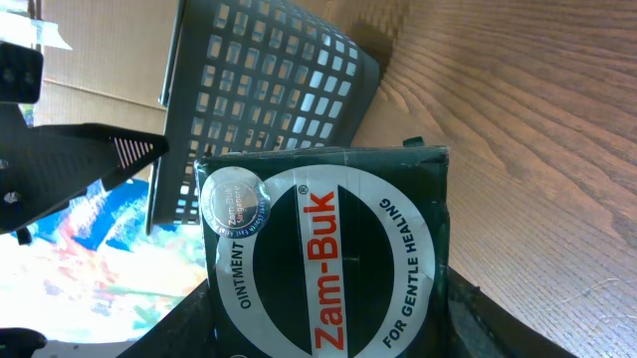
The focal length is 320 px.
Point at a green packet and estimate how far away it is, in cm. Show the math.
Pixel: (325, 217)
Opposite edges: (206, 254), (447, 251)
Span in pixels = sqrt((447 - 206)^2 + (254 - 251)^2) = 241 px
Actual span: about 5.8 cm
Distance from the camera = focal length * actual span / span in pixels = 320 * 5.8 / 241 = 7.7 cm
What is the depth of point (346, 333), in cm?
7.9
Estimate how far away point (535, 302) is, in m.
0.216
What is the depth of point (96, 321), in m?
1.102
